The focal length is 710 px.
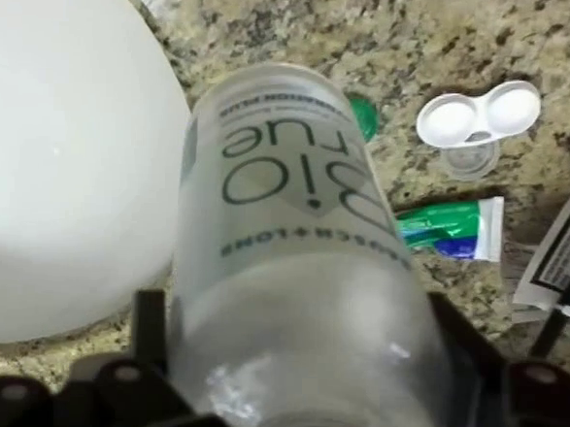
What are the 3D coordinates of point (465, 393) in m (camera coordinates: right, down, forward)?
(0.034, 0.035, 0.142)

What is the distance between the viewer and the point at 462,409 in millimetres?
144

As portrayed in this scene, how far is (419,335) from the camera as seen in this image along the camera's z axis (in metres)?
0.144

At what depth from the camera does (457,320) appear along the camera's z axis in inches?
6.10

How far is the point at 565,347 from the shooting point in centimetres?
45.4

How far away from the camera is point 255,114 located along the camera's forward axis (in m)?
0.195

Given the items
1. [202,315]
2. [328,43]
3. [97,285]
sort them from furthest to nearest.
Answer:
[97,285], [328,43], [202,315]

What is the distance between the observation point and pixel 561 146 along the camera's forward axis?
1.421 ft

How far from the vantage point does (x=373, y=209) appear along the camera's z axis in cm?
16.7

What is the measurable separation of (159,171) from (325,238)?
1.028 feet

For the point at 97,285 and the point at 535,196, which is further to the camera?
the point at 97,285

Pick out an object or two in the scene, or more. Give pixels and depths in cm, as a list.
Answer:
- bottle (288, 189): 16.5 cm

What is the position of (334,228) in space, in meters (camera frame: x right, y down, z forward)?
(0.010, 0.003, 0.153)

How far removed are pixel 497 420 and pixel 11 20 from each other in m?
0.428

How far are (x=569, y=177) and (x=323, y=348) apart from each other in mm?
352

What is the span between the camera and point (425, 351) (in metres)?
0.143

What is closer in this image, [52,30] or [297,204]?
[297,204]

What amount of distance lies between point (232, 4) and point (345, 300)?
259 millimetres
